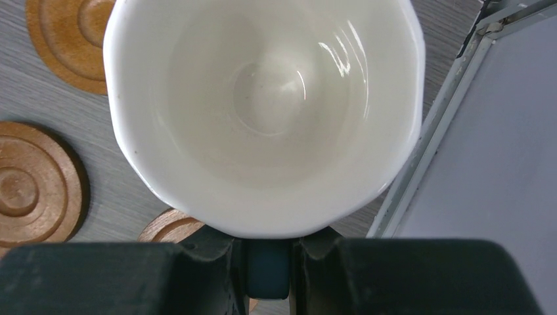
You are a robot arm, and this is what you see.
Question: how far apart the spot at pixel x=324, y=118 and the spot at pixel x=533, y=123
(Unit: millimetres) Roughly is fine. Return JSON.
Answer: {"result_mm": 144}

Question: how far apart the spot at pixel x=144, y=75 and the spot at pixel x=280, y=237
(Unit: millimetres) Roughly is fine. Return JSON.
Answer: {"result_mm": 57}

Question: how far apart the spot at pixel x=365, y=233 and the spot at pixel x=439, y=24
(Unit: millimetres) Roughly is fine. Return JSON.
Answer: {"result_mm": 176}

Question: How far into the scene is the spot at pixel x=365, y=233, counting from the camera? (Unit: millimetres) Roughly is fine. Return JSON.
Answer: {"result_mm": 237}

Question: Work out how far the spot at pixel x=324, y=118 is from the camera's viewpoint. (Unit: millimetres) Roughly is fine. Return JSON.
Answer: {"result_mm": 97}

